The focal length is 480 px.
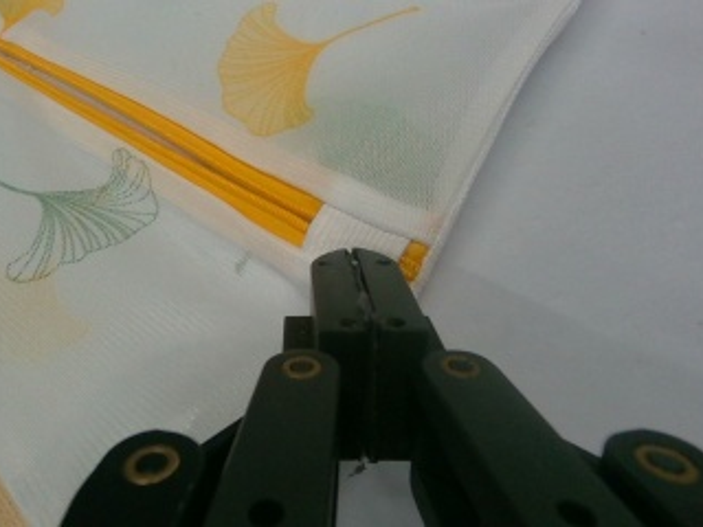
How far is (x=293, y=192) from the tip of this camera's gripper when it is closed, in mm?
33

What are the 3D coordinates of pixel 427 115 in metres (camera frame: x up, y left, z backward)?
(0.037, -0.019, -0.122)

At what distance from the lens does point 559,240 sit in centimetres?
10.6

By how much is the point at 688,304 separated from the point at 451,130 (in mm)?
61

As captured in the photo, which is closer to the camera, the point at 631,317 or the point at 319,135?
the point at 631,317

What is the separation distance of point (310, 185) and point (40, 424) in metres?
0.090

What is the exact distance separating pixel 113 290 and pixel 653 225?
0.133 m

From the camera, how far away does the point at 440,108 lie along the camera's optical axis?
0.122m

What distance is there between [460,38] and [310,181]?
0.055 m

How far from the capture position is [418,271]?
10.7cm

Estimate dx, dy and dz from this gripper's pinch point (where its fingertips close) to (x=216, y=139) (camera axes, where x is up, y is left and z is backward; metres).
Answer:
(0.045, 0.039, -0.024)

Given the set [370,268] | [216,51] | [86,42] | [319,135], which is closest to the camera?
[370,268]

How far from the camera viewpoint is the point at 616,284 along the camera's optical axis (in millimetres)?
100

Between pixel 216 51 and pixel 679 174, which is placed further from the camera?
pixel 216 51

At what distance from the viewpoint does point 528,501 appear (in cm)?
4.8

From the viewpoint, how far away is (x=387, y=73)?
0.425ft

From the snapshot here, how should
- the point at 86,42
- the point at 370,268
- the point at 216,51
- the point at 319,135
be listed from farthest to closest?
the point at 86,42 → the point at 216,51 → the point at 319,135 → the point at 370,268

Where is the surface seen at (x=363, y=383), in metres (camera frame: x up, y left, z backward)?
(-0.019, -0.002, -0.076)

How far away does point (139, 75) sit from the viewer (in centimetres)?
15.6

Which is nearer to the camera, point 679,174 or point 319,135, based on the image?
point 679,174

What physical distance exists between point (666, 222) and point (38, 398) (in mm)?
155

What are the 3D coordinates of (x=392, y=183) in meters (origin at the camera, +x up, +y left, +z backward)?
(0.019, -0.010, -0.117)

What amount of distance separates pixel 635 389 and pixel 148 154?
137mm

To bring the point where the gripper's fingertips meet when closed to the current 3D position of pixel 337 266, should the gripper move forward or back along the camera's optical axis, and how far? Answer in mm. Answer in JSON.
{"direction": "back", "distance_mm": 20}

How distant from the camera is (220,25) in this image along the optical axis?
153 millimetres

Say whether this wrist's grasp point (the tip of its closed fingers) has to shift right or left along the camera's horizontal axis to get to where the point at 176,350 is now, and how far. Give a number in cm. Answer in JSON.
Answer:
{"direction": "left", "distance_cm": 3.9}

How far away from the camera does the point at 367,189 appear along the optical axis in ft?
0.383
